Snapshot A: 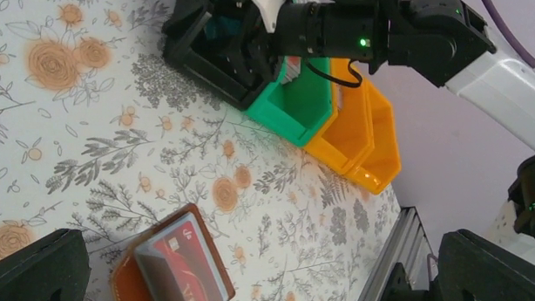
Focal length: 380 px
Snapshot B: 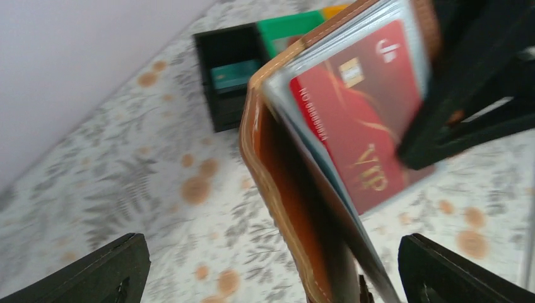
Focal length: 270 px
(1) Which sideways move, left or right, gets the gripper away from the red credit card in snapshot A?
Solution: Right.
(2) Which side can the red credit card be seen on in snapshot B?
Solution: Right.
